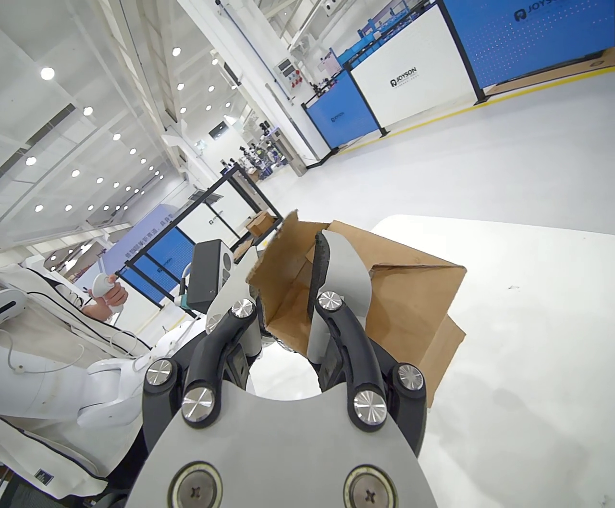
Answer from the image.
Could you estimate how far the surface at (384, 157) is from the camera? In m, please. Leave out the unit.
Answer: 2.82
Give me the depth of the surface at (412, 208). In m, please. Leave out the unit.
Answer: 1.75
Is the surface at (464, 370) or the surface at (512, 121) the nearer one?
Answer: surface at (464, 370)
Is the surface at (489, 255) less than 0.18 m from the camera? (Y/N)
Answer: N.
